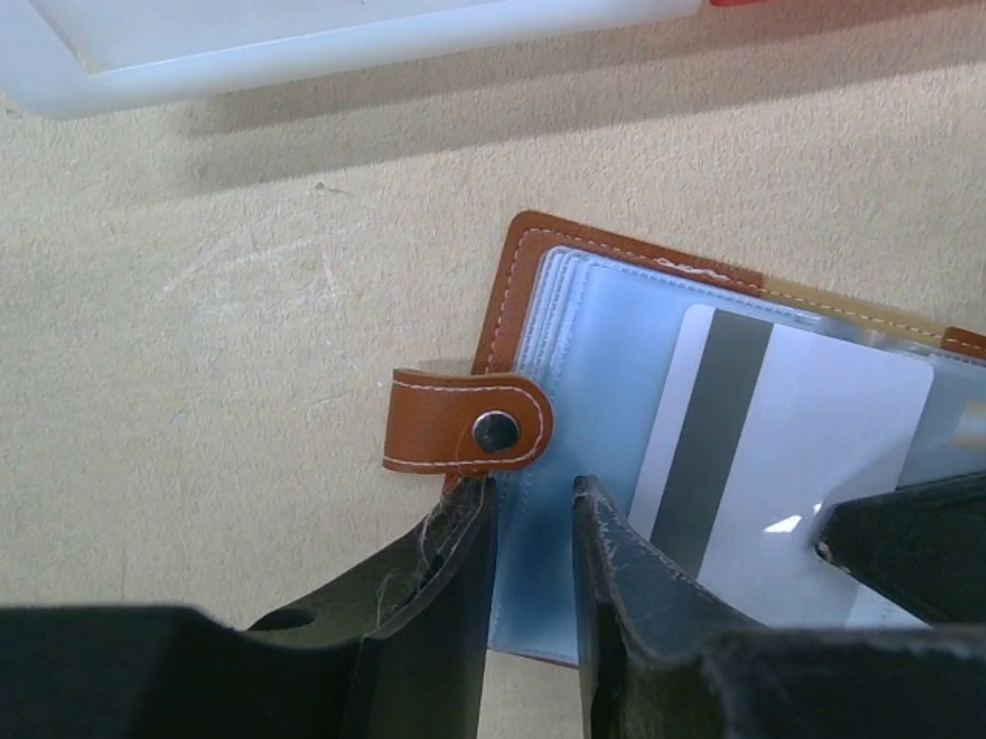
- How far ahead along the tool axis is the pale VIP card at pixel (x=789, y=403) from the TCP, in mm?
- about 16 mm
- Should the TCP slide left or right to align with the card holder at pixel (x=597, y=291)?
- right
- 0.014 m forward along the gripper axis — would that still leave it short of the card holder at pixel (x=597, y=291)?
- yes
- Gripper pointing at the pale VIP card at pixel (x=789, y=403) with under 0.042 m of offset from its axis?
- no
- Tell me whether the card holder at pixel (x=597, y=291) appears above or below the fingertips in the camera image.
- above
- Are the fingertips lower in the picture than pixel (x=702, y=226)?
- yes
